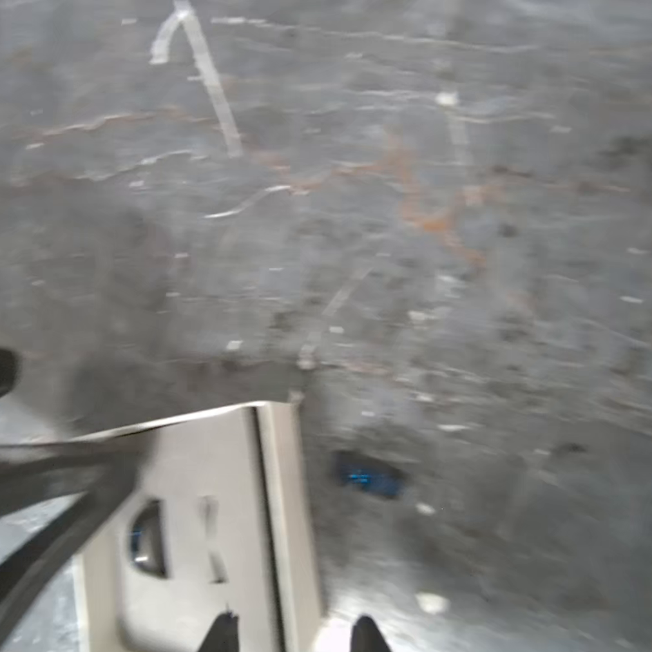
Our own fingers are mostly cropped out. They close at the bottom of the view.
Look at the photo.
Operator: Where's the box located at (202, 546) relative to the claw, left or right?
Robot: Left.
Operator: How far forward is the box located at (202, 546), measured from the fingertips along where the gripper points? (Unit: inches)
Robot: 1.1 in.
